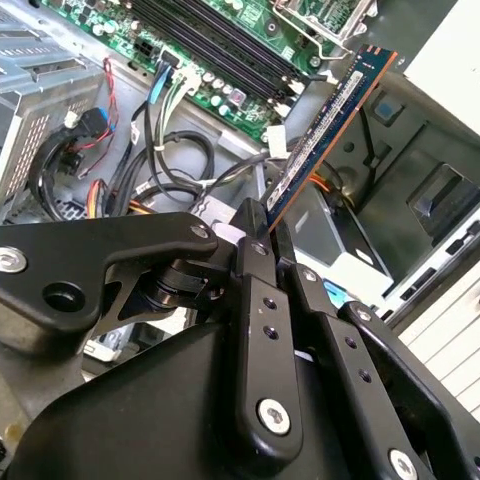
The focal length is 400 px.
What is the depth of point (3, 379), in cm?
6.3
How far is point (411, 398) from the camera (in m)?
0.095
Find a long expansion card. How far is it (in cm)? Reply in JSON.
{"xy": [373, 60], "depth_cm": 12.6}
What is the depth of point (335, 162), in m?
0.367
